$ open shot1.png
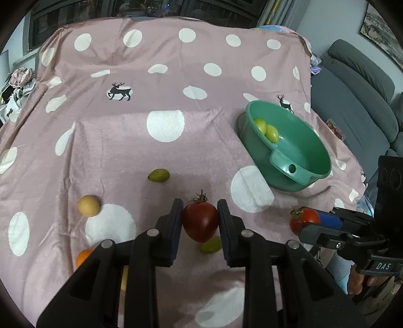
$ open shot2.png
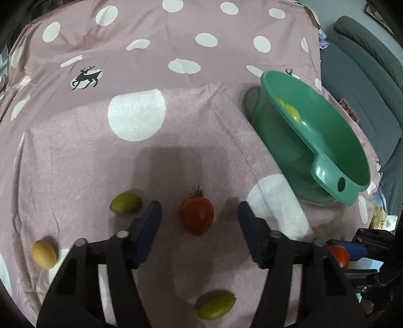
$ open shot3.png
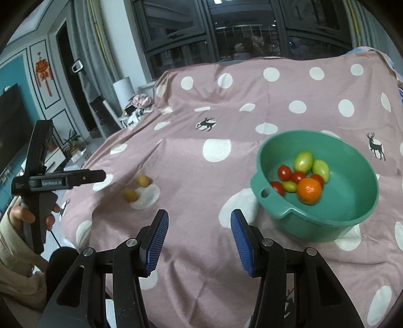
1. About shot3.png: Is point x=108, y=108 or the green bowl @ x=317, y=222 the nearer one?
The green bowl @ x=317, y=222
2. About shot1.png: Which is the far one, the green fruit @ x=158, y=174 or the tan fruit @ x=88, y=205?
The green fruit
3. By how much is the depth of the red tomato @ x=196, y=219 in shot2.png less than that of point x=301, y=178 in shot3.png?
11.8 cm
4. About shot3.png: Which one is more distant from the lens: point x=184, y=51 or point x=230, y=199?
Point x=184, y=51
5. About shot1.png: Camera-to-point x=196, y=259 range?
15.7 cm
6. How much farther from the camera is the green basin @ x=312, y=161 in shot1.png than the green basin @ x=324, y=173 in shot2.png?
20.0 cm
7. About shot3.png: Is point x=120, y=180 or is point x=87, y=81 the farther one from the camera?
Point x=87, y=81
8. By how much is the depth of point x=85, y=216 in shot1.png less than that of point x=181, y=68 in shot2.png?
11.5 cm
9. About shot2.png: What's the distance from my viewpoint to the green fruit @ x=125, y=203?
11.0 cm
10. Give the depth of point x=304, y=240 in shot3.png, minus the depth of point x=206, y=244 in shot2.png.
4.1 cm
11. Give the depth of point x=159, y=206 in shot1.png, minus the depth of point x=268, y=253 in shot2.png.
12.3 cm
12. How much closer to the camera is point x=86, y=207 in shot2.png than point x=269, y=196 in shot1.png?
9.1 cm
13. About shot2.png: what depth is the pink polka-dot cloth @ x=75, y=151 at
12.6 cm
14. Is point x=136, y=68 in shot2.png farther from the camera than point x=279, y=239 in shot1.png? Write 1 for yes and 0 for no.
1
